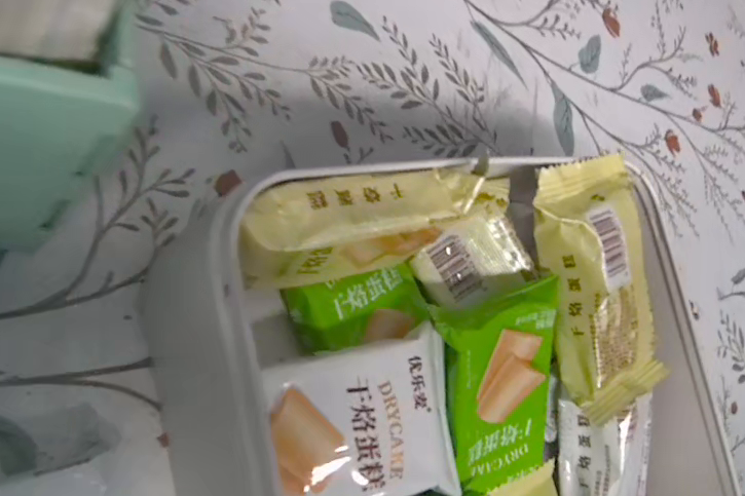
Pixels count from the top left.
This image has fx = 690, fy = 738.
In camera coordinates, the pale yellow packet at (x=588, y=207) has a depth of 0.237 metres.
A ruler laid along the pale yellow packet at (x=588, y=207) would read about 0.083 metres.
